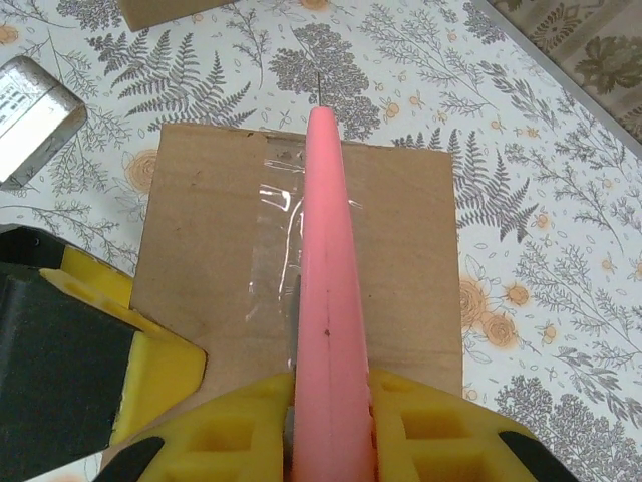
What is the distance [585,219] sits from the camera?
395 mm

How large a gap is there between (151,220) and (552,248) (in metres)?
0.37

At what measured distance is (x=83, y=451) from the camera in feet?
0.37

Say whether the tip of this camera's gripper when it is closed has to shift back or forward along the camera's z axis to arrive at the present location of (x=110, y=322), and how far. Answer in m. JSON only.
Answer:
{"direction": "forward", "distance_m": 0.021}

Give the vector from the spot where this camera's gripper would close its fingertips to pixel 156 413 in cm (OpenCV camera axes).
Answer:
(-5.7, 2.2, 3.6)

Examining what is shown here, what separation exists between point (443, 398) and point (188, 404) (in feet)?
0.35

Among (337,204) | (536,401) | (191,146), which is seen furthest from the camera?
(536,401)

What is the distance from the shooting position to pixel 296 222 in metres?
0.17

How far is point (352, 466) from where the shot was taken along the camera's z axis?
0.198 ft

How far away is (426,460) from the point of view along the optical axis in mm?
59

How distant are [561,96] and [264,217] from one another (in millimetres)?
415

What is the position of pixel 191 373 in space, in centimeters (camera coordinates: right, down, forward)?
(-4.8, 4.8, 14.1)

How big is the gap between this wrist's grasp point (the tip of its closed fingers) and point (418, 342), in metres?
0.08

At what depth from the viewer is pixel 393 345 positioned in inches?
6.39

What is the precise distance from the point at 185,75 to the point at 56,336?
0.31 meters

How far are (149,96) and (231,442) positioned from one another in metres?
0.34

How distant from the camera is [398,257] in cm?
17.1

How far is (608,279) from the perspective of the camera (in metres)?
0.38

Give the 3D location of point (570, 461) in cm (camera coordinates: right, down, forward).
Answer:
(21.3, 19.1, 33.5)

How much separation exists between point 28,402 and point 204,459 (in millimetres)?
77

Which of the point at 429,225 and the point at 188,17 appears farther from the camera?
the point at 188,17

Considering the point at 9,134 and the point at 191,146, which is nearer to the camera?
the point at 9,134

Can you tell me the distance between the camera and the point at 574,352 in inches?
14.14

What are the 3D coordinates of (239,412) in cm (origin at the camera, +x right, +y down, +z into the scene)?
(-1.6, 3.2, 7.2)

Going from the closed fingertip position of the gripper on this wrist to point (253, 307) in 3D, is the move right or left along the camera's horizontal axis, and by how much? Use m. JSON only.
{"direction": "left", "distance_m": 0.029}

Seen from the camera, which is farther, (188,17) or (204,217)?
(188,17)

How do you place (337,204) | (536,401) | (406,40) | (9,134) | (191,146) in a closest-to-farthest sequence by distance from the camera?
1. (337,204)
2. (9,134)
3. (191,146)
4. (536,401)
5. (406,40)
